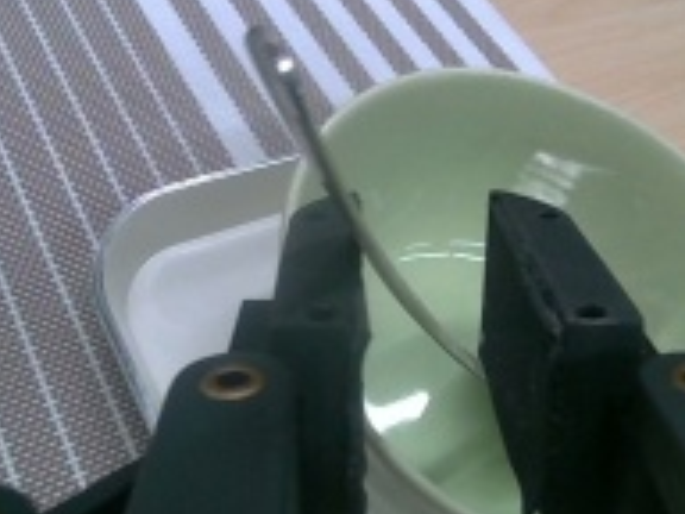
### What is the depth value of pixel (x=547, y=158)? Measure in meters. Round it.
0.21 meters

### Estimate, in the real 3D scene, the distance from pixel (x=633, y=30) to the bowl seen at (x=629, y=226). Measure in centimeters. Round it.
19 centimeters

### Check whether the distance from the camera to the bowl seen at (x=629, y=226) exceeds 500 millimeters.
no

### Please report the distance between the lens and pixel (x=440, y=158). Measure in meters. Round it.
0.20 meters

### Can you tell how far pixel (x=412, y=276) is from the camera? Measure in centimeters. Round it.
22 centimeters

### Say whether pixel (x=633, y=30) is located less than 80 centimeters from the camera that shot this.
yes

